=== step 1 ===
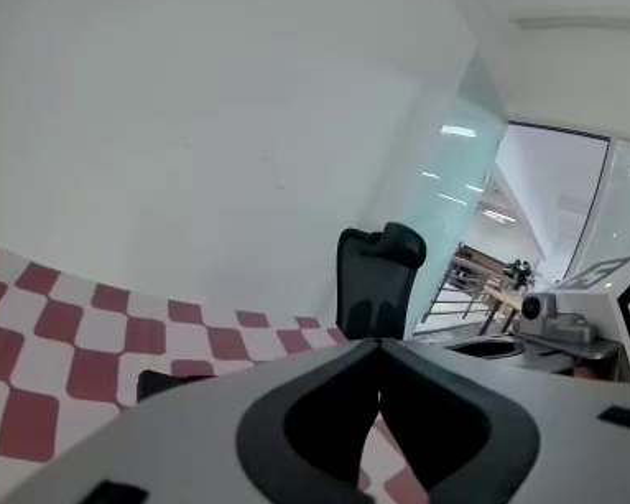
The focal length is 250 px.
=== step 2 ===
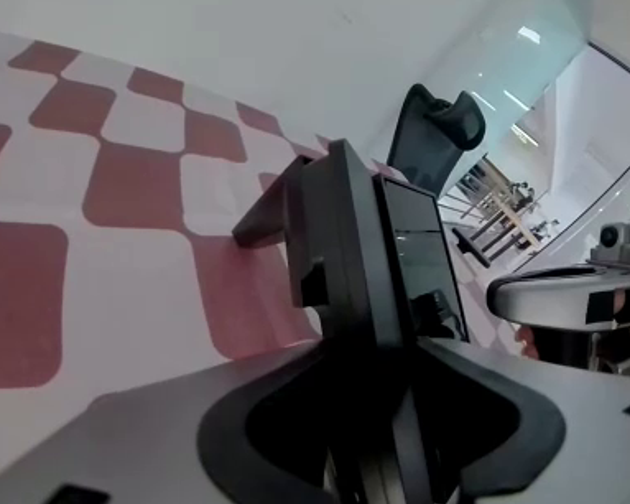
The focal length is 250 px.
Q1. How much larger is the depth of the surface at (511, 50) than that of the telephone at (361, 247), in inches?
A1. 28.8

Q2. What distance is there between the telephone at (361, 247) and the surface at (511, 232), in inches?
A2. 148.2

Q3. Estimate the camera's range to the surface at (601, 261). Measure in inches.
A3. 4.6

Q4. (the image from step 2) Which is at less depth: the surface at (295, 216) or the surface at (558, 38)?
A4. surface at (295, 216)

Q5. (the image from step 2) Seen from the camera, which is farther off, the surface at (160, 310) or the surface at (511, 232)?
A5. surface at (511, 232)

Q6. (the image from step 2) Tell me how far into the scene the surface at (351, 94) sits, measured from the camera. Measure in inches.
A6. 36.6

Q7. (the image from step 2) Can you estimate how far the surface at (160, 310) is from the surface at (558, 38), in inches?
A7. 87.1

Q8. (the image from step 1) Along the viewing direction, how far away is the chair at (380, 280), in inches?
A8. 42.2

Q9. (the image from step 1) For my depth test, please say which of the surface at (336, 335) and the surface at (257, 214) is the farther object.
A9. surface at (257, 214)

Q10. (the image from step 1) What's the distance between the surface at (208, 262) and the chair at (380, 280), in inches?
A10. 29.4

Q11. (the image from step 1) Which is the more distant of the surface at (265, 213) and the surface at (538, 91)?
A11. surface at (538, 91)

